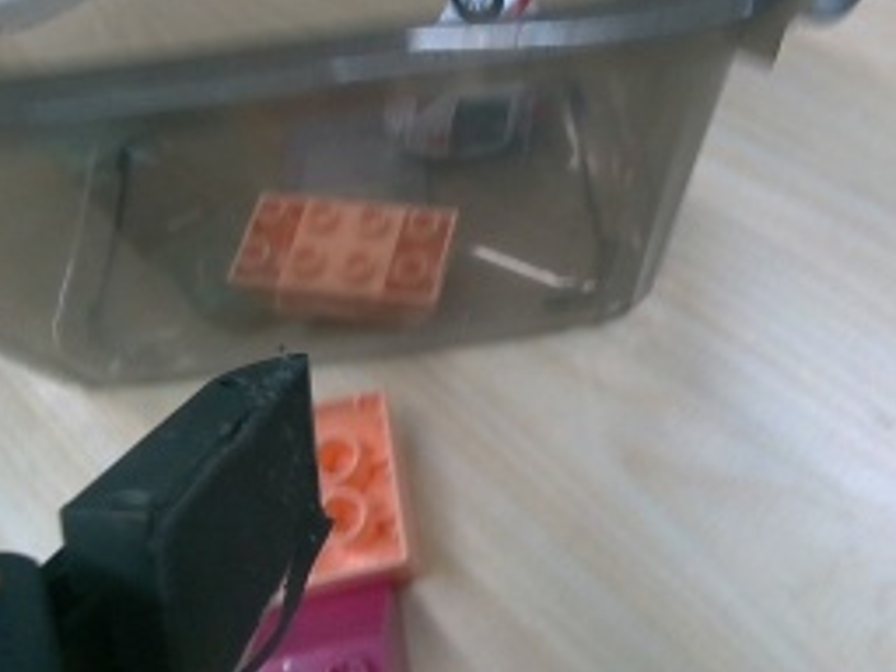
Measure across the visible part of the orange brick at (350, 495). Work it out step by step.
Physical size ~ 4.8 cm
Edge pixels: (337, 401), (362, 578)
Size in pixels = sqrt((362 - 337)**2 + (578 - 401)**2) = 179 px
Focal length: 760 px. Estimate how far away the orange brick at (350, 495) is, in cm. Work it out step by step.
Distance from the camera = focal length * physical size / size in pixels = 760 * 4.8 / 179 = 20.4 cm
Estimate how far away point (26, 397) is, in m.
0.237
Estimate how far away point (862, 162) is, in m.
0.265
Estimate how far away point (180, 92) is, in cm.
11.3
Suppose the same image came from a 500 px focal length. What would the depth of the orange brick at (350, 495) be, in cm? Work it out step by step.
Distance from the camera = focal length * physical size / size in pixels = 500 * 4.8 / 179 = 13.4 cm
